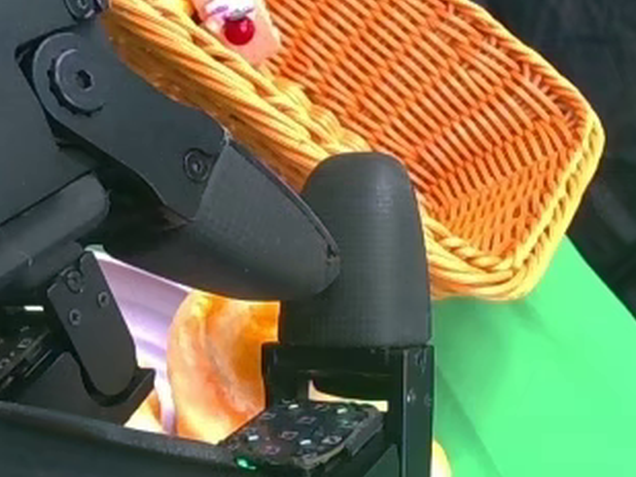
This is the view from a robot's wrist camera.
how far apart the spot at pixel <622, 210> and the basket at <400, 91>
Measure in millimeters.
511 mm
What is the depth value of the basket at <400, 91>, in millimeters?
448 mm
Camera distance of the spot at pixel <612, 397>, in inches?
15.4 in
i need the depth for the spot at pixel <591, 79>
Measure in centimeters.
90.4 cm
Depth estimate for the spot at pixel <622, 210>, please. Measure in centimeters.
87.3 cm
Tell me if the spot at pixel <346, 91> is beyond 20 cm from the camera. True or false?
true
